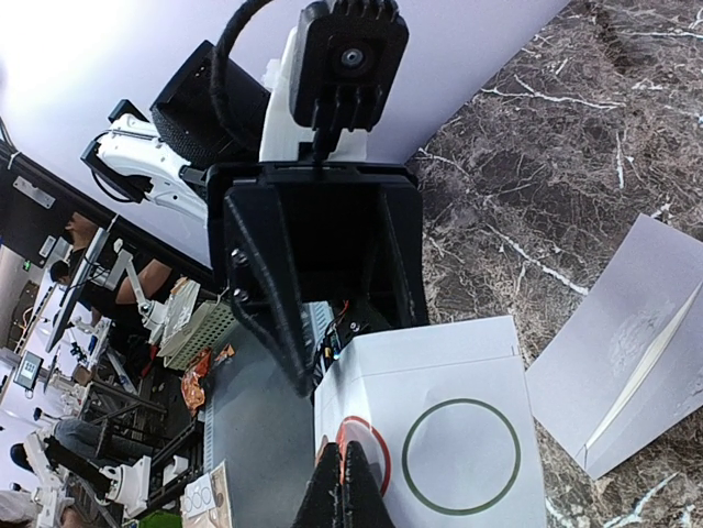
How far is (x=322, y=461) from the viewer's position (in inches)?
3.15

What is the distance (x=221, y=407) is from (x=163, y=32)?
0.708m

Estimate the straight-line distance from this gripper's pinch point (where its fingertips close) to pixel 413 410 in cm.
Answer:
2.3

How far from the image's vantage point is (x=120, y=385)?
2922mm

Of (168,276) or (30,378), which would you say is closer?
(168,276)

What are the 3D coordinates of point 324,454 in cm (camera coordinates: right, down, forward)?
(-0.4, 4.6, 8.3)

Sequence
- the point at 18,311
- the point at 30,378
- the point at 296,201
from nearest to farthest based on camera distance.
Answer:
1. the point at 296,201
2. the point at 30,378
3. the point at 18,311

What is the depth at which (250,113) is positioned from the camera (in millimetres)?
205

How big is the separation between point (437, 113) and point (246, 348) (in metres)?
0.595

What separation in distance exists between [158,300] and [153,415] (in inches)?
85.19

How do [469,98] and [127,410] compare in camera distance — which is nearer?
[469,98]

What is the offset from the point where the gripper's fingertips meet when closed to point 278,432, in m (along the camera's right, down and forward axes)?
(-0.098, 0.208, 0.445)

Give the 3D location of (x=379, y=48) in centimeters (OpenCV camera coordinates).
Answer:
(1.3, -7.4, 11.4)

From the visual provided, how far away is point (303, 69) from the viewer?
11.6cm

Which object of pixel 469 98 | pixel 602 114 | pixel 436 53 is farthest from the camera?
pixel 469 98

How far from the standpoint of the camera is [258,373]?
2.186 feet

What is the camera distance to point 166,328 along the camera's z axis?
2.765 feet

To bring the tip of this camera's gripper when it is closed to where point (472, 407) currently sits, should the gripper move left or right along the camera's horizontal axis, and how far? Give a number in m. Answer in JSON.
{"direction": "right", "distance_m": 0.036}

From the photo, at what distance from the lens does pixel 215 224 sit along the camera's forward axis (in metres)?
0.167

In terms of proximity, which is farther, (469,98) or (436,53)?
(469,98)

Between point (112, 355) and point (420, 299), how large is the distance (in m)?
3.579

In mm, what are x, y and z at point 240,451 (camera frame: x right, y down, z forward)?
(-176, 325, 586)

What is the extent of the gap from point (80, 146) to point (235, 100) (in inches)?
22.43

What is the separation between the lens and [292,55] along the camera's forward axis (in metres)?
0.120

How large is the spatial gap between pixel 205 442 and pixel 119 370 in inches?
112.90

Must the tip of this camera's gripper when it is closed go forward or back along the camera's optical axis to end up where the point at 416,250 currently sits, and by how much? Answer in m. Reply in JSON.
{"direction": "forward", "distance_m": 0.050}

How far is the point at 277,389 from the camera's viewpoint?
0.597 m
